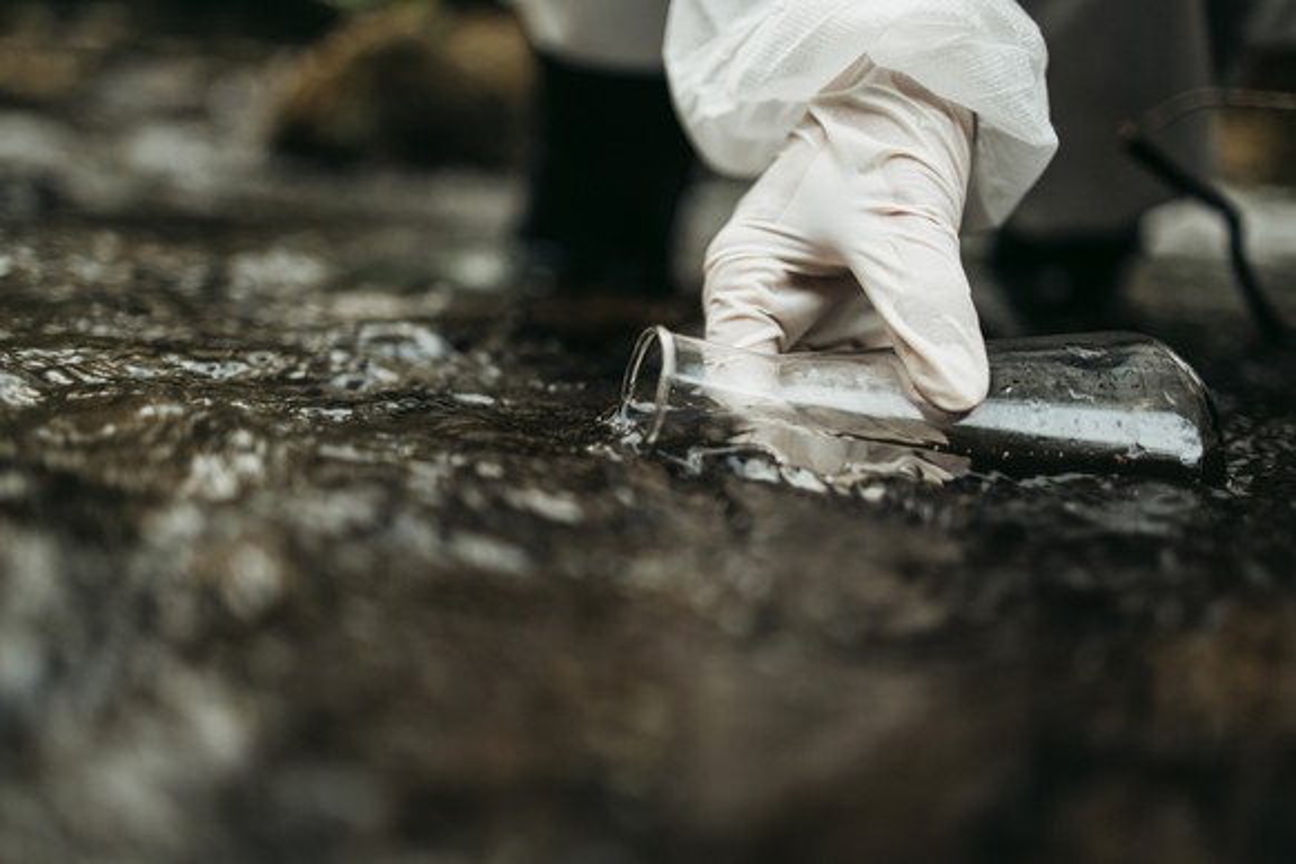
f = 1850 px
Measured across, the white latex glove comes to 4 inches.
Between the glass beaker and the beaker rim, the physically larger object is the glass beaker.
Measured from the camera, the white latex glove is 23 inches away.
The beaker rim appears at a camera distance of 22 inches.
